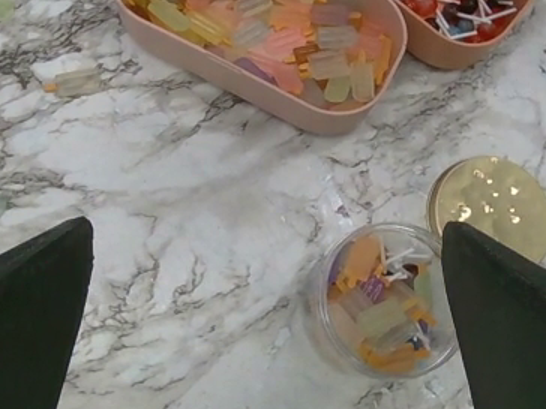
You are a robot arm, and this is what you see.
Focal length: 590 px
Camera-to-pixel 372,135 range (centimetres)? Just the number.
40.0
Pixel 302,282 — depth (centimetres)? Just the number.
37.0
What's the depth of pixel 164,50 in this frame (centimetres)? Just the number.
37.8
